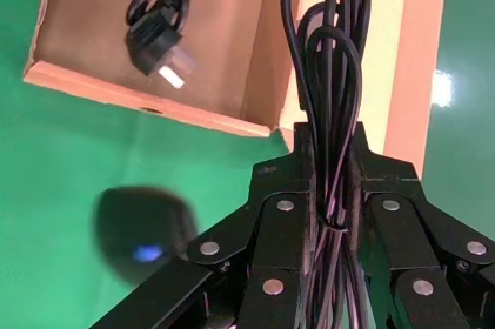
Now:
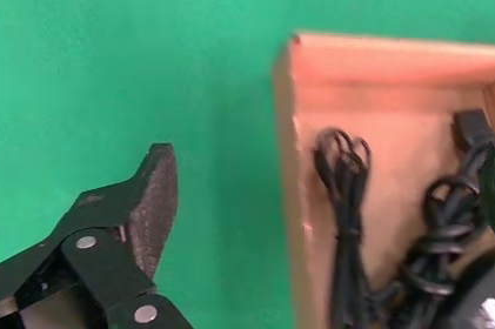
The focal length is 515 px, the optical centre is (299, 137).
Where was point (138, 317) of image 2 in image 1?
on the gripper
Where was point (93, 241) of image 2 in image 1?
on the gripper
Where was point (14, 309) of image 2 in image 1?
on the gripper
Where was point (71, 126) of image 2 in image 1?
out of view
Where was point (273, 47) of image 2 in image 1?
out of view
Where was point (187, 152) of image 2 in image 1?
out of view
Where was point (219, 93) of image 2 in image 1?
out of view
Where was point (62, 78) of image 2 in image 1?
out of view
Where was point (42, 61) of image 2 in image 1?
out of view
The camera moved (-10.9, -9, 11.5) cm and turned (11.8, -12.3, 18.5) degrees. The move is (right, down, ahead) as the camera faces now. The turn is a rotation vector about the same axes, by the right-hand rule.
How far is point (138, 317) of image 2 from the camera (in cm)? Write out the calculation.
Match in image 1: it moves with the camera, so can't triangulate
Depth ≈ 8.4 cm
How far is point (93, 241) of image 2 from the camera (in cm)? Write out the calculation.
Match in image 1: it moves with the camera, so can't triangulate
Depth ≈ 10.3 cm
